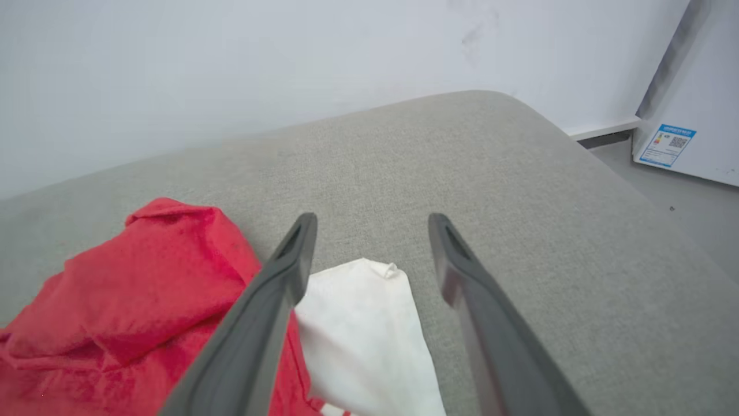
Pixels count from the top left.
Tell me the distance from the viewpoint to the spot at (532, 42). 58.5 centimetres
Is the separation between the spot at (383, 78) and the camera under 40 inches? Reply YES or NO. YES
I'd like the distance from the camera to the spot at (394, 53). 55.5 centimetres
